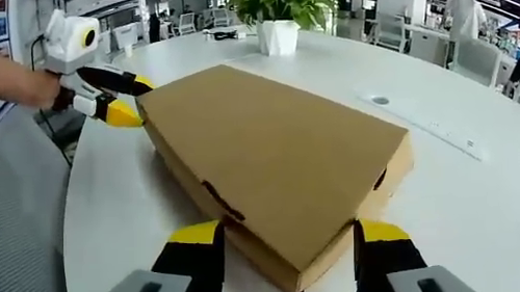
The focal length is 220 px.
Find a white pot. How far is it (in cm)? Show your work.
Location: (277, 37)
Opposite edges: (258, 37), (297, 38)
Span in the image = sqrt((297 - 258)^2 + (38 - 37)^2) = 39 px
Physical span: about 13.6 cm
Distance = focal length * physical span / span in the image = 220 * 13.6 / 39 = 76.7 cm
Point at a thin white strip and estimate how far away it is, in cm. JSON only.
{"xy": [433, 128], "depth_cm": 34.7}
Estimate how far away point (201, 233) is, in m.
0.09
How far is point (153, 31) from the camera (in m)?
2.18
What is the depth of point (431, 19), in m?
4.14
